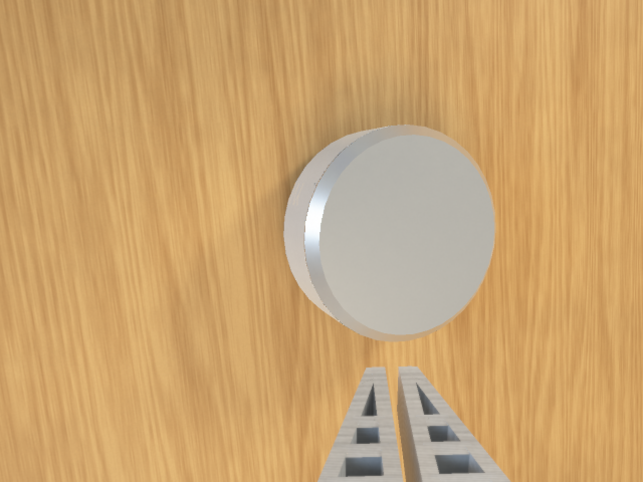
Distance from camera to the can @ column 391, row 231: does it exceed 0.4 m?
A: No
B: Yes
A
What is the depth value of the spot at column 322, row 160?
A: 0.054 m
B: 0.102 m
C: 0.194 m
C
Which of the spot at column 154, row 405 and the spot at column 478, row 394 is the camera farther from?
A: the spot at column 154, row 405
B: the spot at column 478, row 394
B
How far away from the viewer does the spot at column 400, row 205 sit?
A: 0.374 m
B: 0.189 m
B
